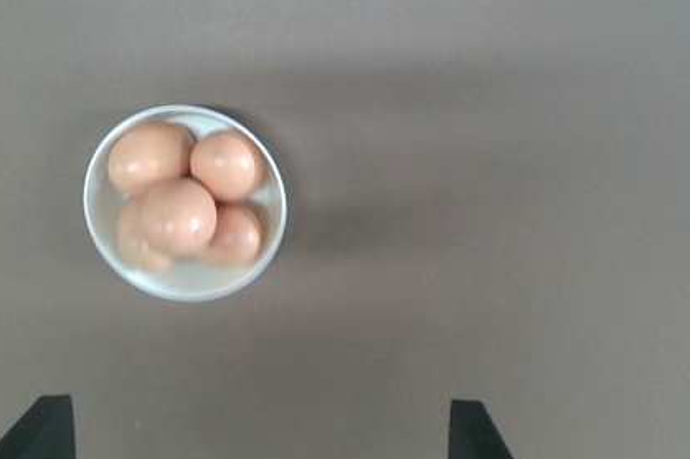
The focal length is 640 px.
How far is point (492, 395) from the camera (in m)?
0.464
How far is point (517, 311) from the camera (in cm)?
44.5
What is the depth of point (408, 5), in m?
0.388
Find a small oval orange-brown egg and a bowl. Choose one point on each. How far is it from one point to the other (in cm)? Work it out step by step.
Small oval orange-brown egg: at (151, 154), depth ≈ 36.7 cm
Bowl: at (192, 279), depth ≈ 39.7 cm
Offset across the image ≈ 7.9 cm
Depth offset = 39.7 - 36.7 = 3.0 cm
Total distance = √(offset across the image² + depth offset²) = √(7.9² + 3.0²) = 8.5 cm
